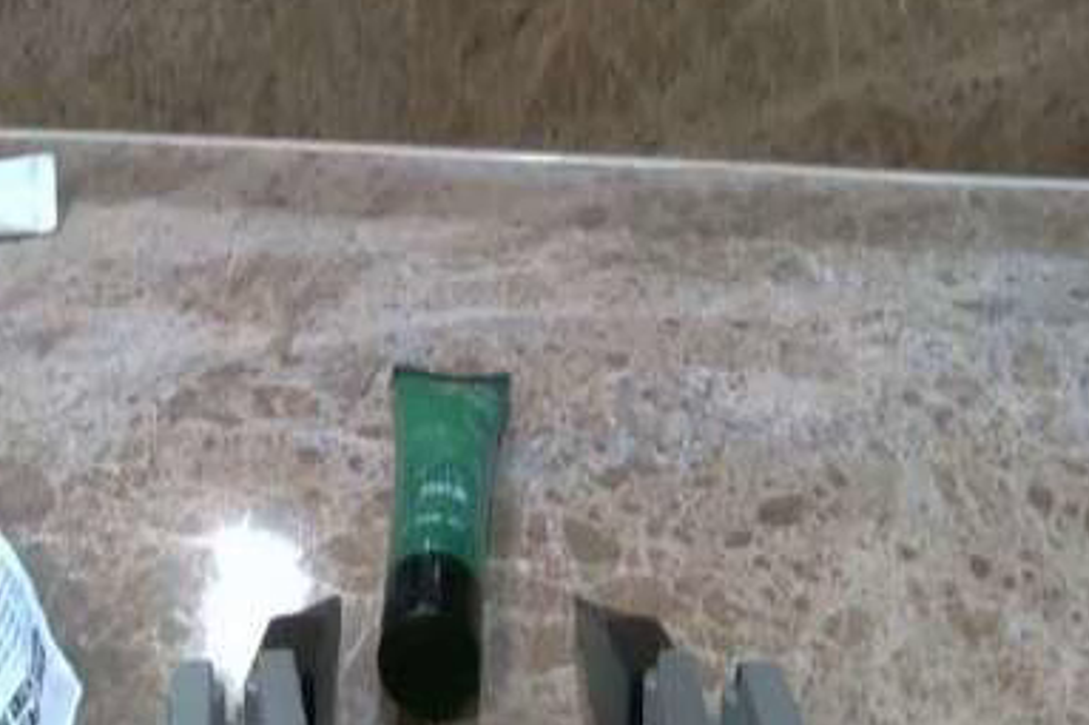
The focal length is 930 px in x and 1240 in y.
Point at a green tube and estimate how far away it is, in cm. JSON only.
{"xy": [447, 413], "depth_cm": 26.6}
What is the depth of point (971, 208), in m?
0.369
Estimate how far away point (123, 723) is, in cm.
21.9
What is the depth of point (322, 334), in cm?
32.3
